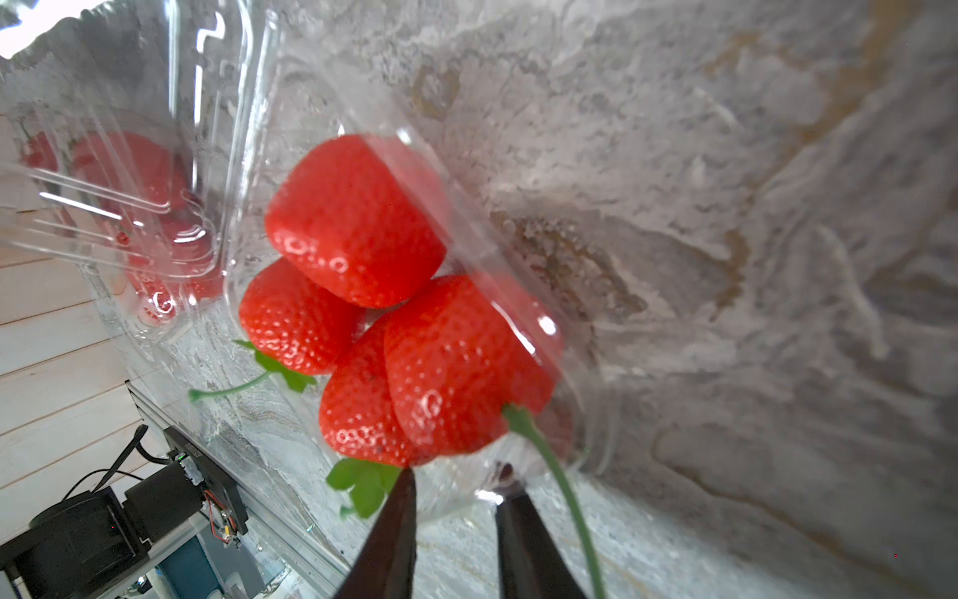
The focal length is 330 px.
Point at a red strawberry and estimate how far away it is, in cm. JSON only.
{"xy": [301, 325], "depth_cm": 9.4}
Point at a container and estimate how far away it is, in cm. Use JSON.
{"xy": [317, 103], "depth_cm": 11.1}
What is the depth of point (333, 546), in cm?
23.8
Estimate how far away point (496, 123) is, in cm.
8.0
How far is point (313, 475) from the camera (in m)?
0.217
